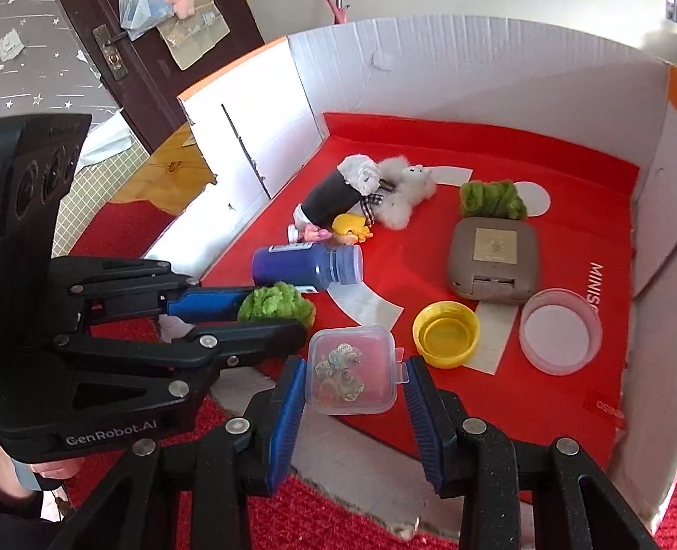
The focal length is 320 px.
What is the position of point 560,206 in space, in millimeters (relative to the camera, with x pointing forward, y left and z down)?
(161, -138, -44)

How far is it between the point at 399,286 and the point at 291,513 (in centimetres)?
12.8

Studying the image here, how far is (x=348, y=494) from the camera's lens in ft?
0.247

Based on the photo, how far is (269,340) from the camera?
131mm

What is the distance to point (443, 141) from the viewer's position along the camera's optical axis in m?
0.214

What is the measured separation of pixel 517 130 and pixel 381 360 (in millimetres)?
176

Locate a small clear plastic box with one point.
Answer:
(352, 369)

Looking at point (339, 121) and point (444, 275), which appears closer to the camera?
point (444, 275)

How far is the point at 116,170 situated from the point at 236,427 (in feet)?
4.038

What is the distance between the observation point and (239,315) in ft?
0.478

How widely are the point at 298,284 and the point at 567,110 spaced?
0.194 m

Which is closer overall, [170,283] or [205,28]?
[170,283]

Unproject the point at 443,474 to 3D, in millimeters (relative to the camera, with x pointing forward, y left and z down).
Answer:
(63, -25, 48)

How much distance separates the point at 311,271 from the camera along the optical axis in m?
0.158

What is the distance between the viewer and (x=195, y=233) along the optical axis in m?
0.207

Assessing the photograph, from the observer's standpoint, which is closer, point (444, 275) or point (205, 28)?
point (444, 275)

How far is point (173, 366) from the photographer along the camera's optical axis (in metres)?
0.098

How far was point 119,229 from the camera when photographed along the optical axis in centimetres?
33.2
